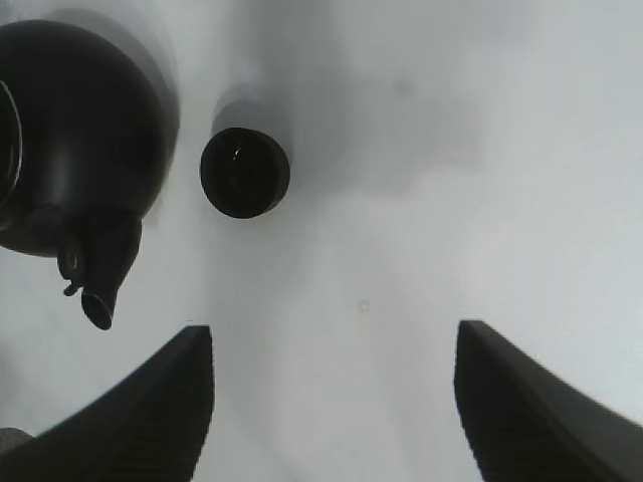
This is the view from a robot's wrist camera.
the surface at column 511, row 275–the spout seen at column 101, row 286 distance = 20.4cm.
estimated depth of the surface at column 261, row 162 = 29.1cm.
the surface at column 353, row 384/the surface at column 533, row 393 closer to camera = The surface at column 533, row 393.
